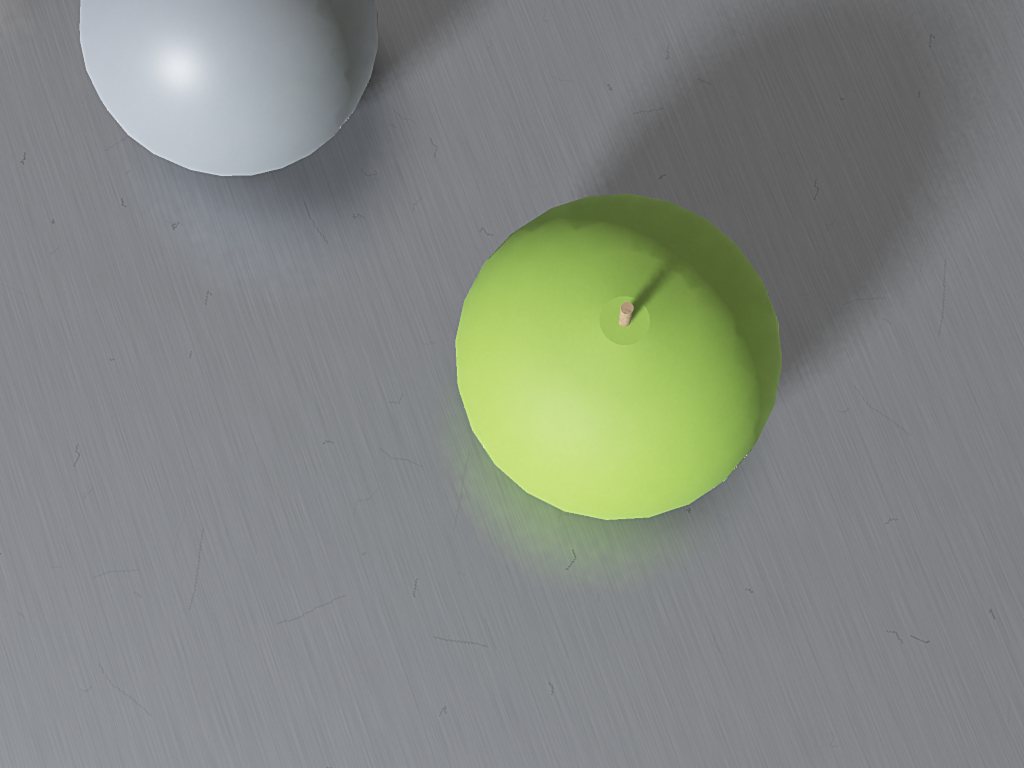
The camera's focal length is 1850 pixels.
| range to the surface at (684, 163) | 0.45 m. |
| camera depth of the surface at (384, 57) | 0.45 m. |
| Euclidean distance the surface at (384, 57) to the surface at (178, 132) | 0.07 m. |
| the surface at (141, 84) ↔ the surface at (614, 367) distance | 0.12 m. |
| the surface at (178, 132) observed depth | 0.40 m. |
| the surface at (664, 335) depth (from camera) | 0.37 m. |
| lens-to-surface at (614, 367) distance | 0.37 m. |
